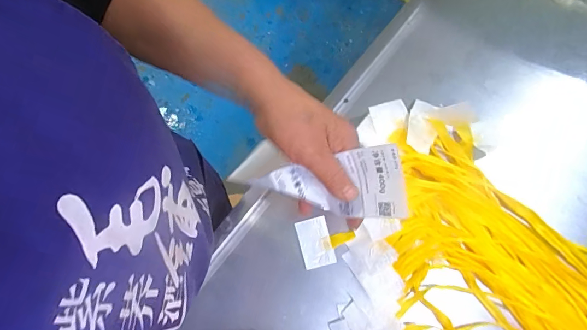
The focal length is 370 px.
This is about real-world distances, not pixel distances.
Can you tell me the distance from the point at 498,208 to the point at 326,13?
1.352 meters

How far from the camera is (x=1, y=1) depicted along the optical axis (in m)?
0.164

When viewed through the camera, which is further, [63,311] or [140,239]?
[140,239]

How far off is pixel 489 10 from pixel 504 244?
0.350 meters

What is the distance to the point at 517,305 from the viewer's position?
421mm

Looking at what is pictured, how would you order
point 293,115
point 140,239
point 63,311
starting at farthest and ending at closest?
point 293,115, point 140,239, point 63,311

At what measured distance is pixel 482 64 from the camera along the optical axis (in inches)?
21.33

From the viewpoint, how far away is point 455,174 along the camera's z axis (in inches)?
18.10

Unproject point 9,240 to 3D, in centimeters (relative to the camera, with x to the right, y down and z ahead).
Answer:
(-12.0, 3.2, 15.8)

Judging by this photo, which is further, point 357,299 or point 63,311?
point 357,299

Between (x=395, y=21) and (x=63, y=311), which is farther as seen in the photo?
(x=395, y=21)

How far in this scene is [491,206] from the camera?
17.78 inches

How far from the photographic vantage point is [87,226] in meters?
0.189

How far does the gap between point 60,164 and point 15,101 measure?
0.111 feet

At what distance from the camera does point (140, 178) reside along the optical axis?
0.741 ft

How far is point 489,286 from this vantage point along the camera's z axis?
16.85 inches

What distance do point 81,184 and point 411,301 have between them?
1.230ft

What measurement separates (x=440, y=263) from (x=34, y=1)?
1.457 ft

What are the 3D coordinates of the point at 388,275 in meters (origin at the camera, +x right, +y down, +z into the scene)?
(0.112, 0.130, 0.438)

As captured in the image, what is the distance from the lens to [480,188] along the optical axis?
45.4 cm

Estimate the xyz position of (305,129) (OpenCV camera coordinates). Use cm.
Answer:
(1.0, -3.0, 31.1)

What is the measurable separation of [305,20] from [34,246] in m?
1.621

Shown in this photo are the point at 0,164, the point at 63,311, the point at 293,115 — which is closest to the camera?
the point at 0,164
